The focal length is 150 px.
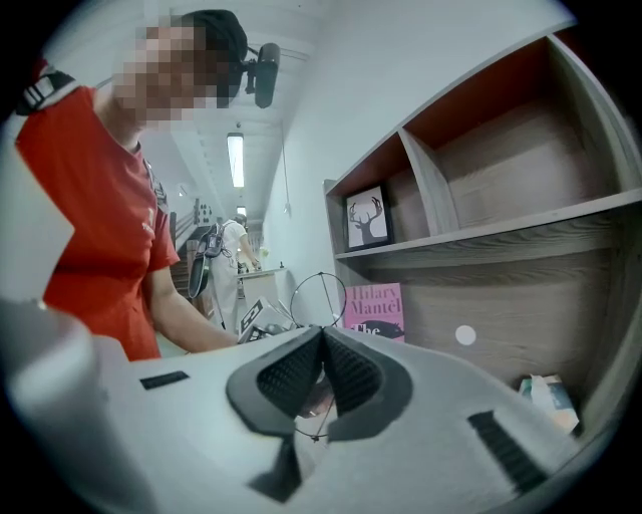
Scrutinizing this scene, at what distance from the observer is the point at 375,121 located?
0.41 meters

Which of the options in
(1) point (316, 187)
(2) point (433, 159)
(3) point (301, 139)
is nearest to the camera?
(2) point (433, 159)

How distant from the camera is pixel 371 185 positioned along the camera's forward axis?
0.44 m

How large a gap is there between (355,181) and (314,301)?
37.39 inches

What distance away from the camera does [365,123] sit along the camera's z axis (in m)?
0.46

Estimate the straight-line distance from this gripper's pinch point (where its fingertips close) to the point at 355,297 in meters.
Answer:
0.35

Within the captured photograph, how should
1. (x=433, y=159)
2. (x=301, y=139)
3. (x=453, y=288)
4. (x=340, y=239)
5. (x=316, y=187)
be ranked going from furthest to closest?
(x=301, y=139), (x=316, y=187), (x=340, y=239), (x=453, y=288), (x=433, y=159)

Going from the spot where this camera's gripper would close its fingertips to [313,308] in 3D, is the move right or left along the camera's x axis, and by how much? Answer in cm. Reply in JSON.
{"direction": "left", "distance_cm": 6.4}

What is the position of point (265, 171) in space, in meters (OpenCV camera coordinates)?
(-1.097, -1.596, 2.607)

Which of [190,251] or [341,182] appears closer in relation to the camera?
[341,182]

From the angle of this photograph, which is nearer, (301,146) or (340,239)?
(340,239)

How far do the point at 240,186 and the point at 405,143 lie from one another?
9.436ft

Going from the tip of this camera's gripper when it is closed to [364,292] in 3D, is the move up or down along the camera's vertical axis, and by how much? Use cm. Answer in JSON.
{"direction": "down", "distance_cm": 6.0}

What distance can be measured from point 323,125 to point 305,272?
1.04 meters

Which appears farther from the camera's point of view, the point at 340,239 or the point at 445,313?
the point at 340,239

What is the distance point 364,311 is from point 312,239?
71.2 cm

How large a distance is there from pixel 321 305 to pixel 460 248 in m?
0.92

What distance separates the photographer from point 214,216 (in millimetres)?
3772

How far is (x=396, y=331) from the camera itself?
355mm

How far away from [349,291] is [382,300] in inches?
3.92

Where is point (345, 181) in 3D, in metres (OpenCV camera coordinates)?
(0.066, -0.207, 0.404)

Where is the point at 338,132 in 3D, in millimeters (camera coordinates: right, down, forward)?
(78, -587, 612)

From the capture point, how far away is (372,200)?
432 millimetres

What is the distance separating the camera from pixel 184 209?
270.6 cm

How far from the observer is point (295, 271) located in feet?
4.95

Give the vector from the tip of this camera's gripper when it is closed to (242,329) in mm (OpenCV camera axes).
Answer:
(-115, 63, 95)

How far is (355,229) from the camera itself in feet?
1.52
